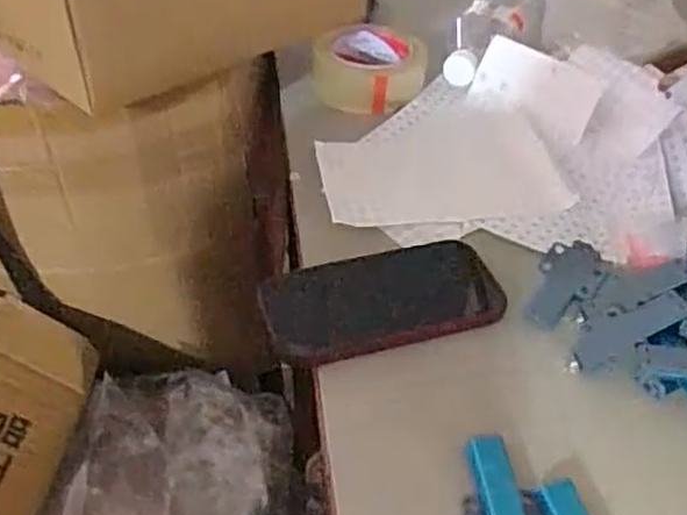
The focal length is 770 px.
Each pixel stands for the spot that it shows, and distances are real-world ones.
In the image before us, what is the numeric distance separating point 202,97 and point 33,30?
0.141 metres

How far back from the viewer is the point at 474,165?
69.7 centimetres

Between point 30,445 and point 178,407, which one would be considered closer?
point 30,445

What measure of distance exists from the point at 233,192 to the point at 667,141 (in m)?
0.406

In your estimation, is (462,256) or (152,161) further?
(152,161)

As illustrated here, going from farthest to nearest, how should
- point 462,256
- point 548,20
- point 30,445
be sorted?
point 548,20, point 30,445, point 462,256

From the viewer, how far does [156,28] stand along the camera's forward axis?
2.424 ft

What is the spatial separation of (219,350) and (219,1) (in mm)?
394

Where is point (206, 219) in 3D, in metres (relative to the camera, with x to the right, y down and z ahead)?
(-0.137, -0.038, 0.783)

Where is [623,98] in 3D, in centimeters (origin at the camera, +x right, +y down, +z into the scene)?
(25.1, -14.2, 68.5)

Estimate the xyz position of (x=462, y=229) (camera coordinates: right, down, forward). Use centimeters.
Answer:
(9.5, -2.2, 61.2)

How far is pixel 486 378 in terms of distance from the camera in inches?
19.41

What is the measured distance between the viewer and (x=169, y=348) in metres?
0.885

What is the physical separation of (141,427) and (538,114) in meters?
0.490

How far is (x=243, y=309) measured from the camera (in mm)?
872

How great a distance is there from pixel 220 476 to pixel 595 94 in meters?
0.528

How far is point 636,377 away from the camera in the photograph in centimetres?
48.5

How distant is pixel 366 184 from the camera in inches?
27.51

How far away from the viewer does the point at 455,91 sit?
767 millimetres

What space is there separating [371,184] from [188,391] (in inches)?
12.71

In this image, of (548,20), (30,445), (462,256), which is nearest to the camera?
(462,256)

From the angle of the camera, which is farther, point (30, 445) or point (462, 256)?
point (30, 445)

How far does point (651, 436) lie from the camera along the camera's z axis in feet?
1.503
